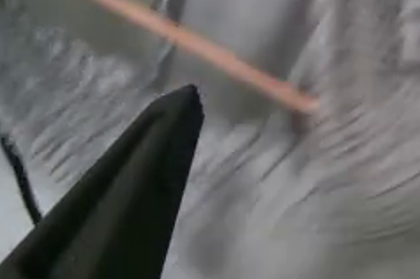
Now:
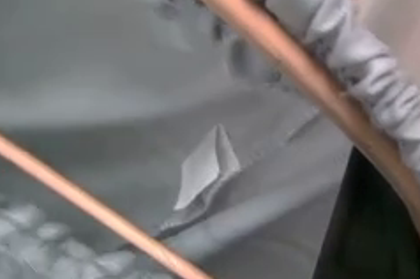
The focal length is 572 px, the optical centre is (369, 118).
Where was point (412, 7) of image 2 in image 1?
out of view
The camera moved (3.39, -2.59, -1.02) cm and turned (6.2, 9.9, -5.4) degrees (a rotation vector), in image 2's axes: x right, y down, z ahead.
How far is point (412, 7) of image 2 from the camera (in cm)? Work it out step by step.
In image 1: out of view, so can't triangulate
Depth by eye: about 118.2 cm
